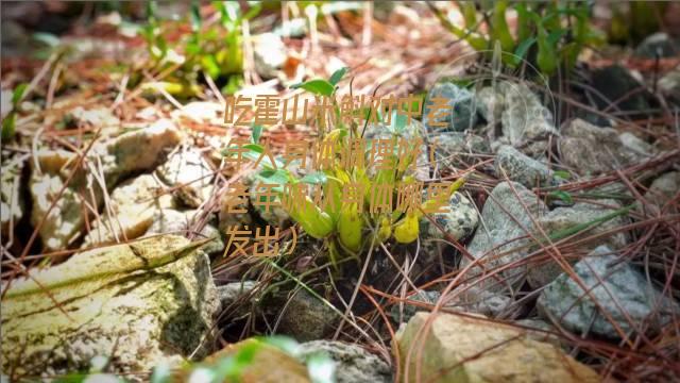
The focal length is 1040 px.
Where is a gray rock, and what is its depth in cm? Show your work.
Location: (607, 296)
Opposite edges: (541, 293), (676, 304)
Apparent span = √((676 − 541)² + (304 − 293)²) = 135 px
Actual span ≈ 5.8 cm
Depth = focal length × actual span / apparent span = 1040 × 5.8 / 135 = 44.7 cm
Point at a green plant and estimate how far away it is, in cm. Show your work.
Location: (340, 176)
Opposite edges: (293, 86), (385, 239)
Apparent span = √((385 − 293)² + (239 − 86)²) = 179 px
Actual span ≈ 8.2 cm
Depth = focal length × actual span / apparent span = 1040 × 8.2 / 179 = 47.6 cm
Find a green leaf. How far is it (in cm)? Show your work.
Location: (317, 86)
Opposite edges: (291, 85), (335, 88)
Apparent span = √((335 − 291)² + (88 − 85)²) = 44 px
Actual span ≈ 2.0 cm
Depth = focal length × actual span / apparent span = 1040 × 2.0 / 44 = 47.3 cm
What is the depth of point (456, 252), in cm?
49.1
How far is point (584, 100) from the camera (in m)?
0.633
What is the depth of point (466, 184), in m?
0.507
